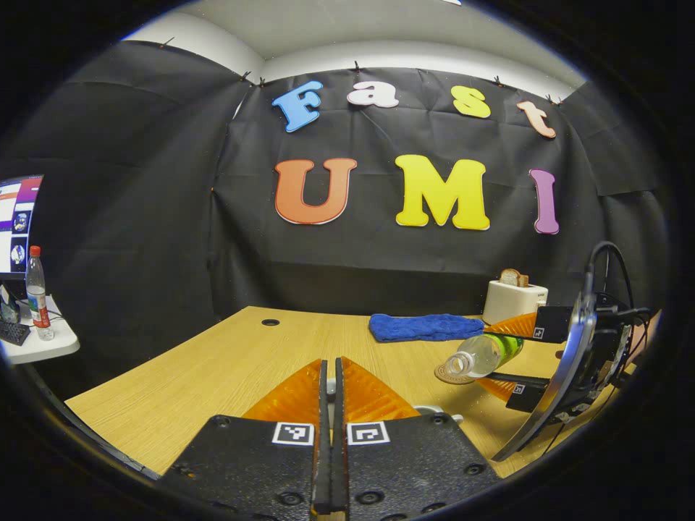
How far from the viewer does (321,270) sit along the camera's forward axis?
741mm

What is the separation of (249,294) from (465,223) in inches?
32.36

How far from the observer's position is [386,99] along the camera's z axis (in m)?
0.731

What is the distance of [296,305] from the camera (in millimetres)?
762

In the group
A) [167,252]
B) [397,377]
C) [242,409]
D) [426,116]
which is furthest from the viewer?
[426,116]

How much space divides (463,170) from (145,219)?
3.569 ft

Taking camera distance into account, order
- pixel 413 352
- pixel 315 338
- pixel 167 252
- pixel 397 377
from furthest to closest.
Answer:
pixel 167 252, pixel 315 338, pixel 413 352, pixel 397 377

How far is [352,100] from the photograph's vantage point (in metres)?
0.754

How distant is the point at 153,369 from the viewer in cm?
23.6

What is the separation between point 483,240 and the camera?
0.675 metres

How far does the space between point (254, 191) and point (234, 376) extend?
736 millimetres

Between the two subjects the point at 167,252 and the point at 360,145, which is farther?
the point at 360,145

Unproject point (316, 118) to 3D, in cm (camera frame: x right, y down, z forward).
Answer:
(-11.8, -67.9, 78.1)

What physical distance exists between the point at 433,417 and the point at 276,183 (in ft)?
2.907

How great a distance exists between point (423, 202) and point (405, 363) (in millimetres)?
560

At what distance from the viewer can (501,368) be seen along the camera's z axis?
0.337m

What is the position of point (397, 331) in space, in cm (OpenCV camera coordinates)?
(12.9, 20.2, 54.1)

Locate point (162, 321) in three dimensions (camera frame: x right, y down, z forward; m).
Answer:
(-0.622, 0.237, 0.562)

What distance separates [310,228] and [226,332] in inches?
18.19

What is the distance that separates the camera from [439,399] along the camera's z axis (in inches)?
10.65

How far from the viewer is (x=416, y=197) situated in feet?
2.343

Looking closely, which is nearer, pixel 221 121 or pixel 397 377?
pixel 397 377

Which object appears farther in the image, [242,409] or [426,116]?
[426,116]
